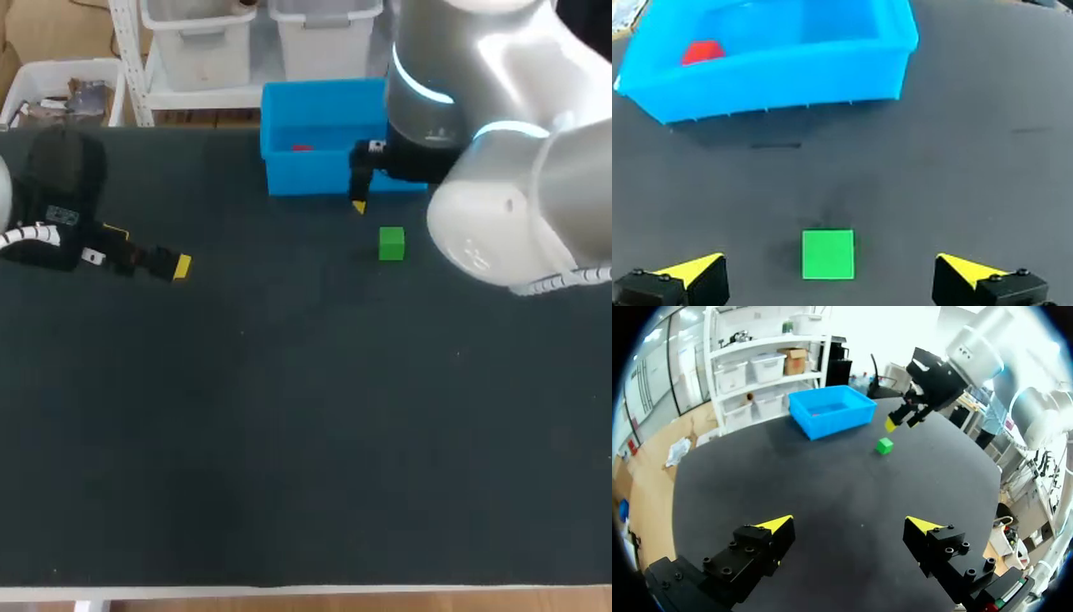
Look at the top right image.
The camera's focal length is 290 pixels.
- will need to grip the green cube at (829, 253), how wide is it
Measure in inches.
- 1.2 inches.
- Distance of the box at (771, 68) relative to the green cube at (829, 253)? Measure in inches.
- 4.7 inches.
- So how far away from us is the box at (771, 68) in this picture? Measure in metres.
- 0.175 metres.
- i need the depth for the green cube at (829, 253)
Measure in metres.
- 0.157 metres.
